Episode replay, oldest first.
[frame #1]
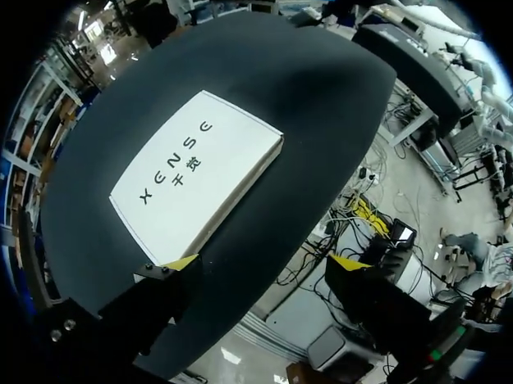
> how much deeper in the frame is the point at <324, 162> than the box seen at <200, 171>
1.7 inches
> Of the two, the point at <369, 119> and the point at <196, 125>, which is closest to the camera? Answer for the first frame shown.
the point at <196, 125>
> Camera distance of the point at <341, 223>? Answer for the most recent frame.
33.7 inches
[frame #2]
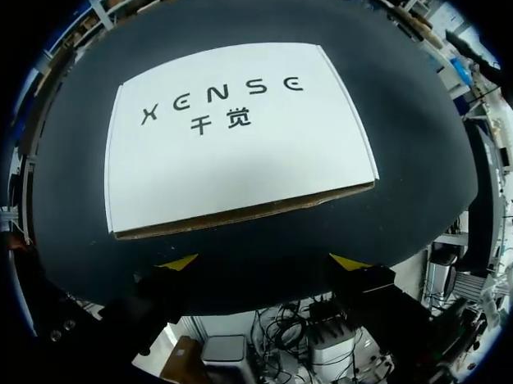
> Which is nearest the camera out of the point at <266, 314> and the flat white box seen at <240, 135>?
the flat white box seen at <240, 135>
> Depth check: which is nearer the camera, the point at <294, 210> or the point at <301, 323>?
the point at <294, 210>
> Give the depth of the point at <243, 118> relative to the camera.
4.0 inches
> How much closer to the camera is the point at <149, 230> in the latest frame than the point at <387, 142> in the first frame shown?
38.2 inches
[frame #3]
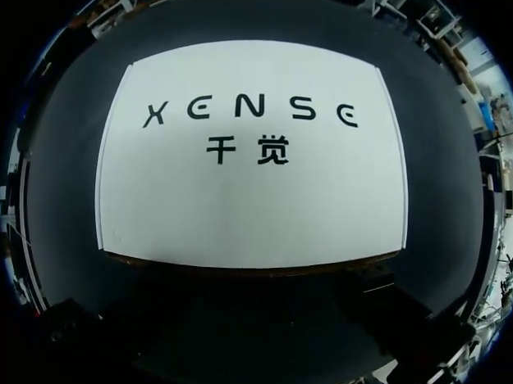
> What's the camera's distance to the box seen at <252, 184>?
3.4 inches
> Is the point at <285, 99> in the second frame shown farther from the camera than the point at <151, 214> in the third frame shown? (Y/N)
Y
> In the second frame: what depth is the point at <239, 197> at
3.7 inches
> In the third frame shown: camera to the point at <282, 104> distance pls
3.5 inches
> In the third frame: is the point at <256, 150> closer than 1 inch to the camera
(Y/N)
N
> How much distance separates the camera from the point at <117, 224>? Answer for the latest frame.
3.3 inches
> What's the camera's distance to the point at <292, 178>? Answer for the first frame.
8.4 inches
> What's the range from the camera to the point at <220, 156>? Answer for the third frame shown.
3.4 inches
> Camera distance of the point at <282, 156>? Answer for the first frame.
8.8 inches
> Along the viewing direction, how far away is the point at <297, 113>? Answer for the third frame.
3.5 inches
